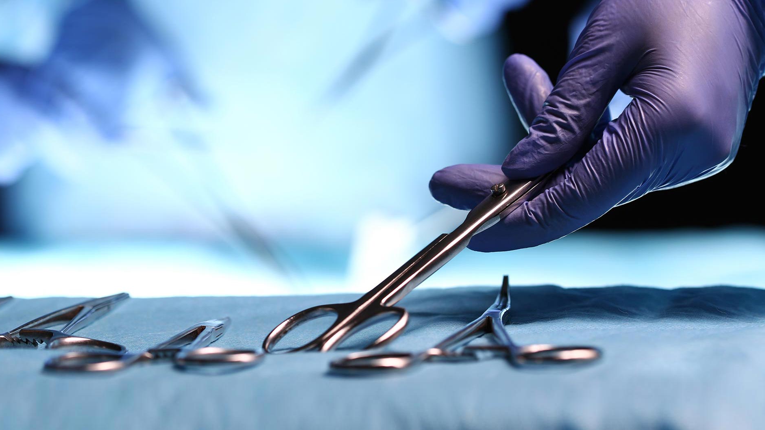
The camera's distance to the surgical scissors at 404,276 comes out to 35 cm.
